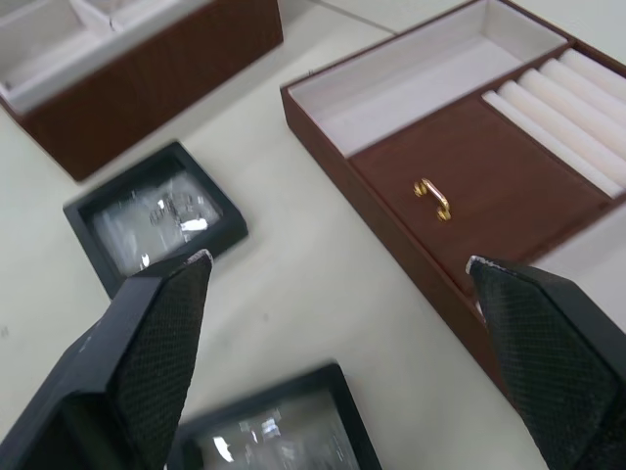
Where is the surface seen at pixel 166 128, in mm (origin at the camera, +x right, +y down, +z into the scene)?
(-92, -70, 239)

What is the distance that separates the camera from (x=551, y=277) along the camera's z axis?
7.8 cm

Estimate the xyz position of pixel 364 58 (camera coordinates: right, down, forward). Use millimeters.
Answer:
(30, -105, 217)

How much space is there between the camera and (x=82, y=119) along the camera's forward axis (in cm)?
20.4

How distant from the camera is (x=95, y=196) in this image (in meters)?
0.200

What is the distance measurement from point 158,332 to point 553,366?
0.072 m

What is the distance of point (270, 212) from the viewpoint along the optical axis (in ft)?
0.659

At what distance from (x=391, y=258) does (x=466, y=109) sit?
0.085 metres

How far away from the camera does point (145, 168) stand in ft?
0.679

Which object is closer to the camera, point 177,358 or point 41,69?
point 177,358

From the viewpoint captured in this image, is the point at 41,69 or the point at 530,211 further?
the point at 41,69

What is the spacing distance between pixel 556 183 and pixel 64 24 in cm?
35.6

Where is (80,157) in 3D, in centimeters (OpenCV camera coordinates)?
(-13.2, -4.7, 21.5)

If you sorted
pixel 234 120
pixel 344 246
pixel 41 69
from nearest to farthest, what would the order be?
pixel 344 246 → pixel 234 120 → pixel 41 69

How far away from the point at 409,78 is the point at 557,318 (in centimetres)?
19.6

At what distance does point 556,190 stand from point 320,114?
0.414 feet

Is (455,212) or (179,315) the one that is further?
(455,212)

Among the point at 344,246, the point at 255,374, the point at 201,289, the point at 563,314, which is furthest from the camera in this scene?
the point at 344,246

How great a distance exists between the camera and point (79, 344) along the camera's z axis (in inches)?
2.40

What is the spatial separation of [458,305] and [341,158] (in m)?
0.084

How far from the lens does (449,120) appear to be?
187 millimetres

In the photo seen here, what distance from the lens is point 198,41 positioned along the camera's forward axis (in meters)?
0.225

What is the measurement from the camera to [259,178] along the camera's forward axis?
212mm
